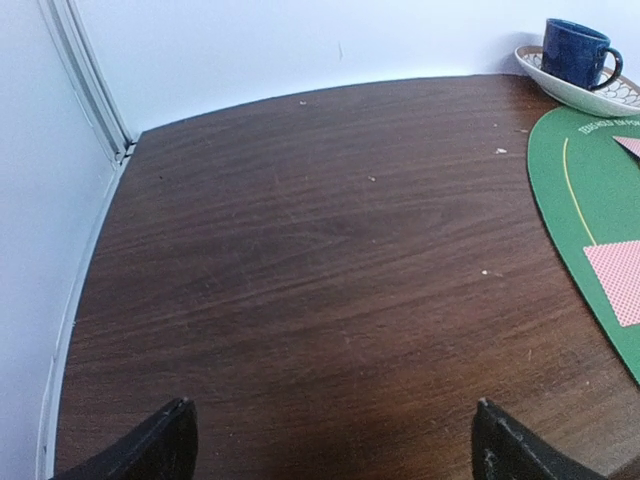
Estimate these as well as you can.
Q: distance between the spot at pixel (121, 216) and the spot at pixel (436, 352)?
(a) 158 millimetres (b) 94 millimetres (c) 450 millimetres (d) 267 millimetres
(d)
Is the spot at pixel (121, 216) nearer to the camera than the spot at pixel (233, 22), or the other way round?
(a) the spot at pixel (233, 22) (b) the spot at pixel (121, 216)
(b)
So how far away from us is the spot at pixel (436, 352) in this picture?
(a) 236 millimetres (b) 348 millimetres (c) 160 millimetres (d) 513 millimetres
(c)
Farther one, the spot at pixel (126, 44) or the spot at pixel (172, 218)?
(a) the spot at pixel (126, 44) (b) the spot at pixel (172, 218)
(a)
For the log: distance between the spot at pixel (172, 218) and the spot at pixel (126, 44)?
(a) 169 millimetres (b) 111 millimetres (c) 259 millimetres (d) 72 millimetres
(c)
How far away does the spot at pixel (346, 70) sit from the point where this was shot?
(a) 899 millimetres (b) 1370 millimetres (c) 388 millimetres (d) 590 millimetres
(c)
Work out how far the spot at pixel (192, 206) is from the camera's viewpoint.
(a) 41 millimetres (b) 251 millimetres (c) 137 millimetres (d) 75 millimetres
(b)
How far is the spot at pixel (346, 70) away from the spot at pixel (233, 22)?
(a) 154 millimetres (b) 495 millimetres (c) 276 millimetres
(a)
